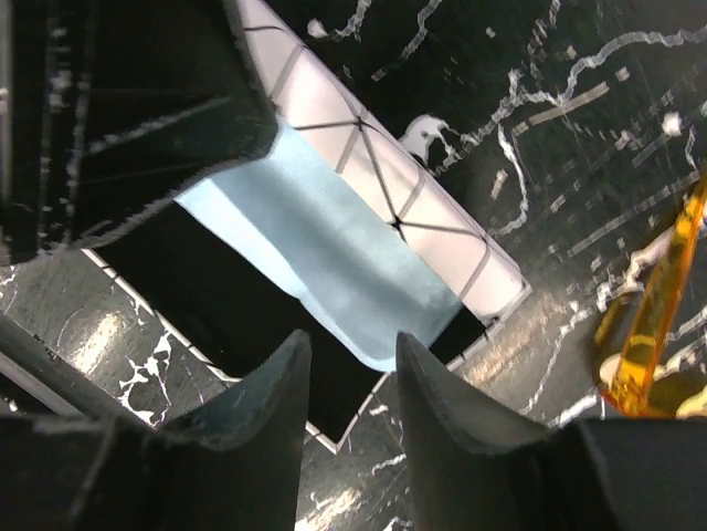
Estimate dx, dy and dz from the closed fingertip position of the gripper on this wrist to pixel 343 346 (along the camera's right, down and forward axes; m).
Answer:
(-0.005, 0.014, 0.041)

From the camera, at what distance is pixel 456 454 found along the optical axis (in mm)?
65

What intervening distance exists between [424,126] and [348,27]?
0.046 metres

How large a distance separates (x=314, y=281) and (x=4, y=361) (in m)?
0.176

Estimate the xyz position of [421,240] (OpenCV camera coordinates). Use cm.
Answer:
(2.2, -1.0, 14.9)

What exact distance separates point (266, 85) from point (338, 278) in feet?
0.251

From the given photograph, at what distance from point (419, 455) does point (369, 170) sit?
0.288ft

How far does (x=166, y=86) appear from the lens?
8.7 cm

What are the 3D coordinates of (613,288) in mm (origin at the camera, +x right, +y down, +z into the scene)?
(105, 7, 177)

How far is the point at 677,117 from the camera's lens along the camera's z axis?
157mm

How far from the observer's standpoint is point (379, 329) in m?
0.179

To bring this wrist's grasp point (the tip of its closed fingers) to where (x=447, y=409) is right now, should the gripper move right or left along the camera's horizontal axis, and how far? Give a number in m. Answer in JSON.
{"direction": "right", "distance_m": 0.017}

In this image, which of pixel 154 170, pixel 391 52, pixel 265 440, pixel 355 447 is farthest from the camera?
pixel 355 447

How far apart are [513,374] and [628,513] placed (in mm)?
172

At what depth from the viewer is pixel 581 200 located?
168 millimetres

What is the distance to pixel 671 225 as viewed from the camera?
6.60 inches

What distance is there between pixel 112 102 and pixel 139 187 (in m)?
0.025

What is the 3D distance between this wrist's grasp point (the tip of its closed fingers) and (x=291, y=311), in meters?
0.046

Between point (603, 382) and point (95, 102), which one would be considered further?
point (603, 382)

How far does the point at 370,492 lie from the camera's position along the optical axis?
0.722ft

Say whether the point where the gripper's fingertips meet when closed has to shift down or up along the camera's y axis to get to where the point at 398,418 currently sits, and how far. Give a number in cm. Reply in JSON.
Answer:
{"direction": "down", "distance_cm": 5.1}

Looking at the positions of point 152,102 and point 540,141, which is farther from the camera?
point 540,141

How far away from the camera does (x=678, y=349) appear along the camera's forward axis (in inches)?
7.14

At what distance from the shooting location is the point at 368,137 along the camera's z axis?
14.2 centimetres

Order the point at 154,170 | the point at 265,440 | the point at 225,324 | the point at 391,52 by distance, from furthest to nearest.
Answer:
the point at 225,324
the point at 391,52
the point at 154,170
the point at 265,440

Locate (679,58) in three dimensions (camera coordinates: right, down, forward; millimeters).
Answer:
(114, -75, 151)

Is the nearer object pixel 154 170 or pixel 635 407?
pixel 154 170
